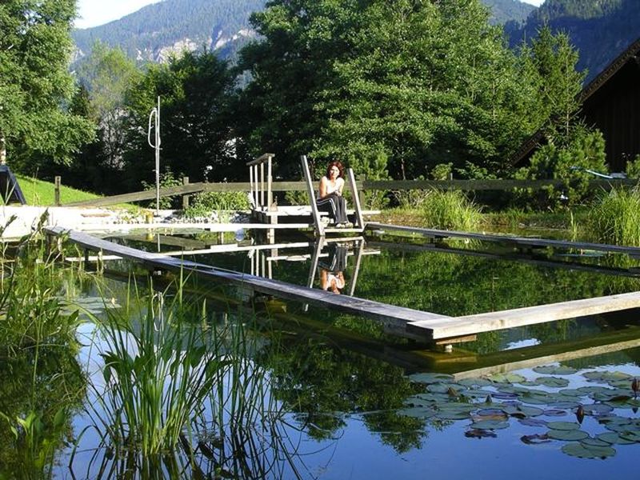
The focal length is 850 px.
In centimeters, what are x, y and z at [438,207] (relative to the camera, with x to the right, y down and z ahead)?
(209, -57, 1513)

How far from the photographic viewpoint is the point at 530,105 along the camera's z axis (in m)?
26.7

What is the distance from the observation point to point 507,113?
25.0 m

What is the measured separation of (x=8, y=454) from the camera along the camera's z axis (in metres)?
3.13

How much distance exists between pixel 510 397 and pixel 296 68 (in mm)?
26535

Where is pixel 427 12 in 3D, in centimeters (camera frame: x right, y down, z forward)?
(342, -722, 2708)

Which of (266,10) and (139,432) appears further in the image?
(266,10)

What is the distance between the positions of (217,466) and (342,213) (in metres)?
11.3

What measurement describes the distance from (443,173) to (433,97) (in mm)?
5848

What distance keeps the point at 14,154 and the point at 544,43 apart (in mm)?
21109

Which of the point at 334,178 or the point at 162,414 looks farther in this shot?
the point at 334,178

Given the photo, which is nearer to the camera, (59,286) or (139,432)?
(139,432)

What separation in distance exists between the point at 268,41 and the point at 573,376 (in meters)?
28.4

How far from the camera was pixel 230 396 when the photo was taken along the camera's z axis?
12.1ft

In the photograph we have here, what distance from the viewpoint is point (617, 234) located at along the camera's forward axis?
11.5 m

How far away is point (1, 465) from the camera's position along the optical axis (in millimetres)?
3006

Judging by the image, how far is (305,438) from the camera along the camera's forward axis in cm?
340

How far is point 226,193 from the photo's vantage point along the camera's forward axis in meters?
20.9

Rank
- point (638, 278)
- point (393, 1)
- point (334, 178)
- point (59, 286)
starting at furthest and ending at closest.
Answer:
1. point (393, 1)
2. point (334, 178)
3. point (638, 278)
4. point (59, 286)

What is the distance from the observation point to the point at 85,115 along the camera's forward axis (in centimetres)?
3534

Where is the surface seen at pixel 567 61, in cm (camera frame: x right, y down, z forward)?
(887, -641, 3056)

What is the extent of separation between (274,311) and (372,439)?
3016 millimetres

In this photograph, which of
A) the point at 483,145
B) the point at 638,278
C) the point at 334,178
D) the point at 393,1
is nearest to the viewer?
the point at 638,278
